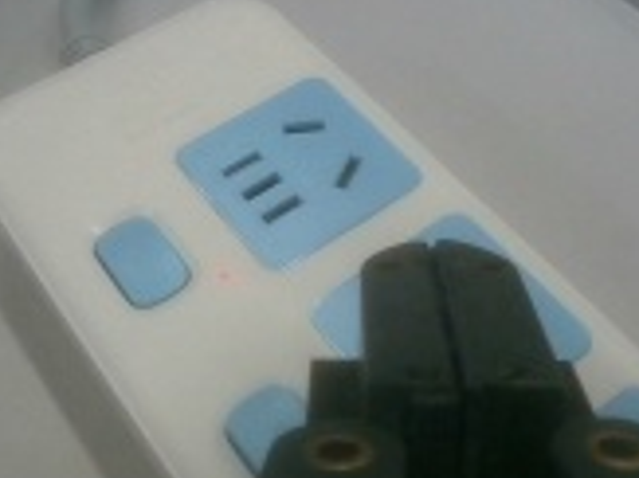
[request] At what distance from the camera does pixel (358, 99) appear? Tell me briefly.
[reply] The camera sees pixel (358, 99) at a depth of 165mm.
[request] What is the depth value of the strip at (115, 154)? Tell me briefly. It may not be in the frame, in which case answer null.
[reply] Relative to the camera, the strip at (115, 154) sits at a depth of 160mm.
